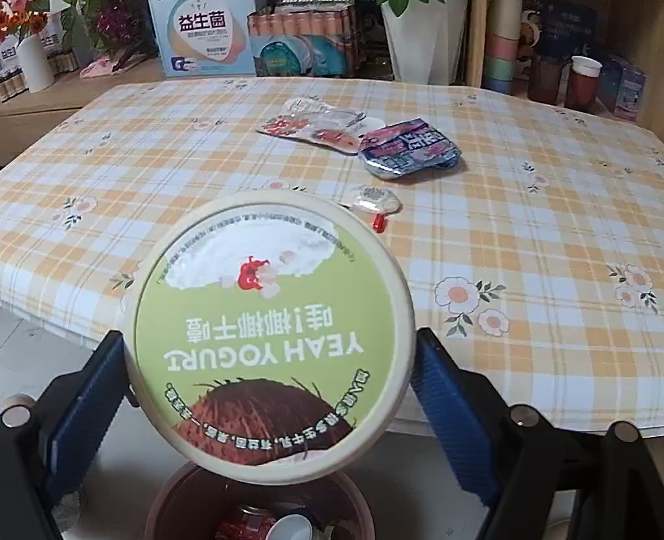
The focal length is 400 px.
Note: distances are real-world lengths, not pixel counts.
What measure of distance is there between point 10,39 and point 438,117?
1.628 meters

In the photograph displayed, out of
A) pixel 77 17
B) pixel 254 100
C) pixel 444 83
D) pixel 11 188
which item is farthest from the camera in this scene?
pixel 77 17

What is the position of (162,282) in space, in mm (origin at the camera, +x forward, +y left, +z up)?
(108, 48, -4)

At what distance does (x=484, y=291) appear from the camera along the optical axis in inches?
12.72

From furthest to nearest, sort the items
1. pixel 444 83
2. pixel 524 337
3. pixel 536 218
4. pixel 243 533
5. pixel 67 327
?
pixel 444 83
pixel 243 533
pixel 536 218
pixel 67 327
pixel 524 337

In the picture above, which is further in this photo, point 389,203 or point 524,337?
point 389,203

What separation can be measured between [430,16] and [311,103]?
278 millimetres

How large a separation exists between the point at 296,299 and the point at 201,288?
0.027 metres

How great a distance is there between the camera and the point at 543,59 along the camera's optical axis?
24.92 inches

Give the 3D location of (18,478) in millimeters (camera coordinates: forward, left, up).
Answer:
(48, 54, -40)

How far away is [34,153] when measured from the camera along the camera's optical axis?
0.538 m

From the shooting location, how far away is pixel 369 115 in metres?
0.559

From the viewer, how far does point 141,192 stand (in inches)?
16.97

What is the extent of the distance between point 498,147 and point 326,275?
480 millimetres

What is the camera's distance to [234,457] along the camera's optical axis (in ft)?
0.310

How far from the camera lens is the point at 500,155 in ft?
1.564

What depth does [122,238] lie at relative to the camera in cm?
37.3

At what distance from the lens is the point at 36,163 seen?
506mm

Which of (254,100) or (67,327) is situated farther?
(254,100)

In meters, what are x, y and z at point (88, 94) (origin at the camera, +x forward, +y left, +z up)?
(0.847, 0.642, 0.463)

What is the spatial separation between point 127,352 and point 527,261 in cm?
34.4

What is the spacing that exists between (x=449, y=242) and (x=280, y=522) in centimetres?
46.8
